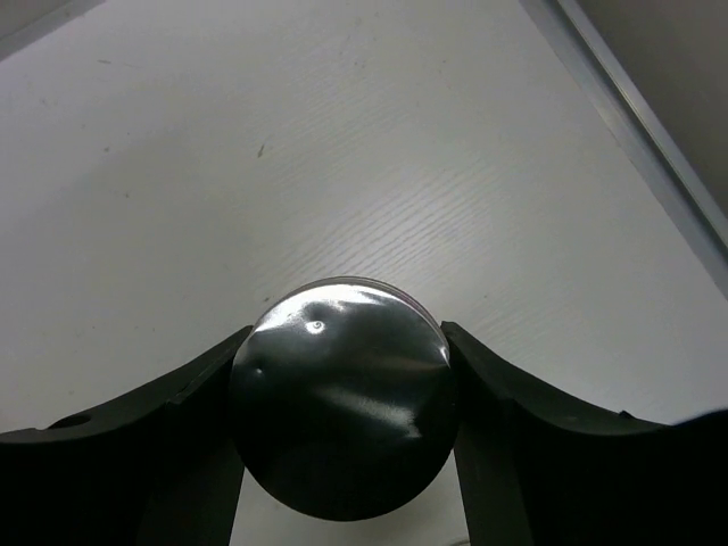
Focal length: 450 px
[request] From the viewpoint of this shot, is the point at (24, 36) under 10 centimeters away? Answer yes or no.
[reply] No
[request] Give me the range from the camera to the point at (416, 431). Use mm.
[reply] 104 millimeters
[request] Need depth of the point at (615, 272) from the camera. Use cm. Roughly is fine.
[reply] 26 centimeters
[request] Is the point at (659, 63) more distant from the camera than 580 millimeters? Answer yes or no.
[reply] No
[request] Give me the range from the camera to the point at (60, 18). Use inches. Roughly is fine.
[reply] 11 inches
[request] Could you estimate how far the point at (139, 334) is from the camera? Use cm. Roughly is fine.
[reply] 26 centimeters
